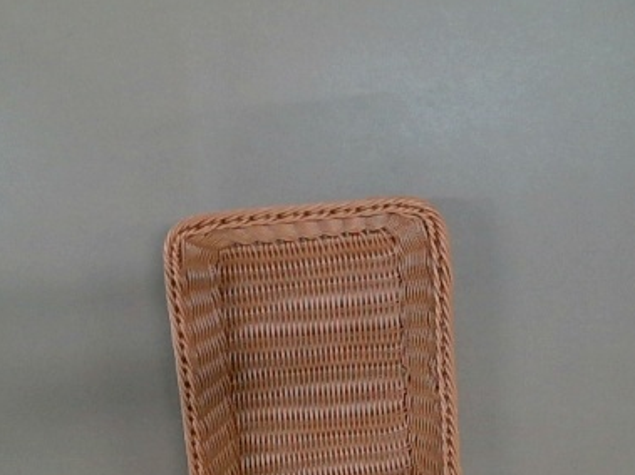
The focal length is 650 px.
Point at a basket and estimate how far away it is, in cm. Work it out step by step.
Location: (314, 311)
Endpoints: (182, 399), (452, 377)
Size in the image = √((452 − 182)² + (399 − 377)²) = 271 px
Physical size ≈ 24.1 cm
Depth = focal length × physical size ÷ size in the image = 650 × 24.1 ÷ 271 = 57.8 cm
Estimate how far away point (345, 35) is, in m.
0.583
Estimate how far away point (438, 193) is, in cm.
60.3
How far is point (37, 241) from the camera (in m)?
0.624
